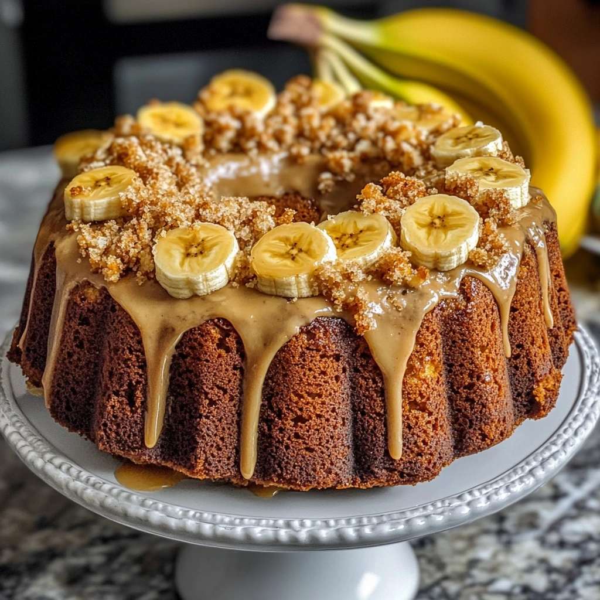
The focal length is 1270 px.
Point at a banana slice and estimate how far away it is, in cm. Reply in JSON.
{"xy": [291, 259], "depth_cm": 46.3}
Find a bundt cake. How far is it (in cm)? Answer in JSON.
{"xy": [295, 289], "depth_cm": 45.8}
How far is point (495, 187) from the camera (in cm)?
49.6
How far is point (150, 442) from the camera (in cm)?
47.3
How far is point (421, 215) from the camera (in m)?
0.480
